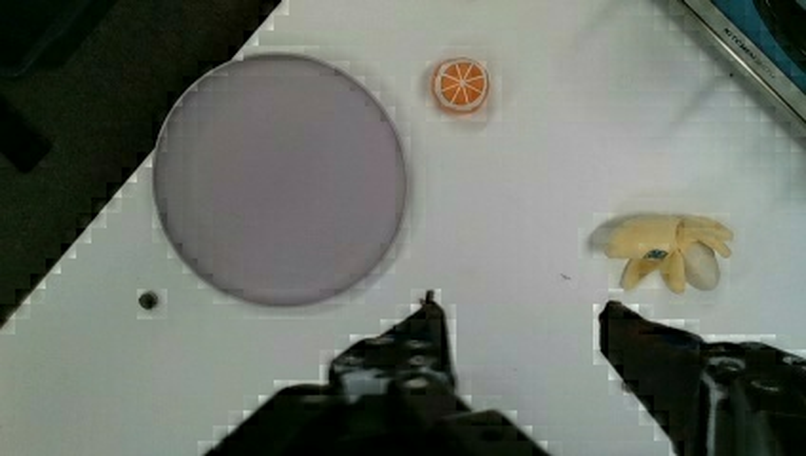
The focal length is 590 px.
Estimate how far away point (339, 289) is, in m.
0.521
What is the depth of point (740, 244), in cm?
55.5
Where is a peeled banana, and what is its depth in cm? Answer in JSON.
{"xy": [670, 249], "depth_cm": 54.0}
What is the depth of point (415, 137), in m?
0.544
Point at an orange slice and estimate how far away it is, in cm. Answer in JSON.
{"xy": [460, 84], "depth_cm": 54.0}
